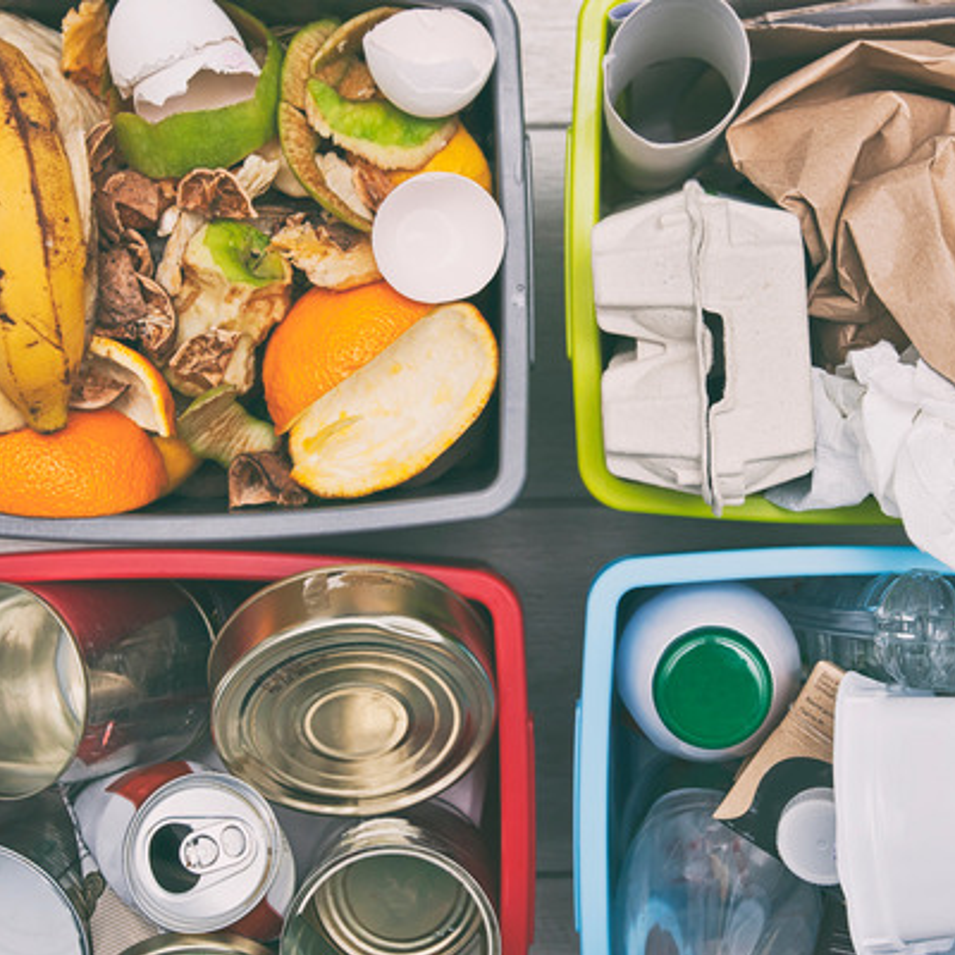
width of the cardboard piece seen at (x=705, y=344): 3.0 in
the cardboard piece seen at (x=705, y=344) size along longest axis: 4.8 in
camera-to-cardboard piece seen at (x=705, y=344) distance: 20.3 in
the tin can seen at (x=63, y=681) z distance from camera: 19.8 in
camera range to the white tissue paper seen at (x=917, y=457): 20.0 in
